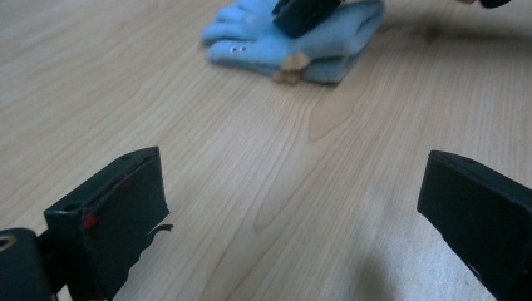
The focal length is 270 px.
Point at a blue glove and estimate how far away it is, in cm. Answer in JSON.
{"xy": [315, 58], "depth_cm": 17.4}
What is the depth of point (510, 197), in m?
0.061
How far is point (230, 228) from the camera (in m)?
0.123
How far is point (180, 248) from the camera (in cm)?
11.9
